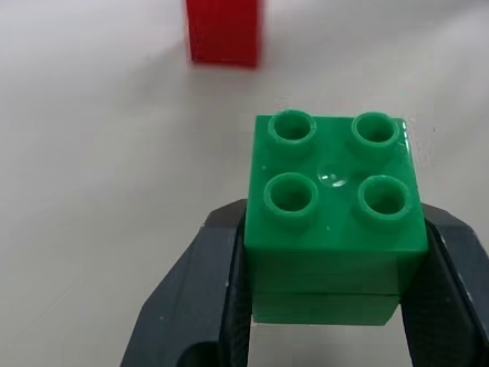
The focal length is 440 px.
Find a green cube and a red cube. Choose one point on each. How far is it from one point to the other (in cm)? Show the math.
Green cube: pixel (334, 213), depth: about 7.5 cm
Red cube: pixel (226, 3), depth: about 18.4 cm
Difference across the image: about 9.0 cm
Depth difference = 18.4 - 7.5 = 10.9 cm
Total distance = sqrt(difference across the image^2 + depth difference^2) = sqrt(9.0^2 + 10.9^2) = 14.1 cm
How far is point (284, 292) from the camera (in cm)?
8.5
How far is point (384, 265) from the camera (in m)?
0.075
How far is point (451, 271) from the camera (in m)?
0.067
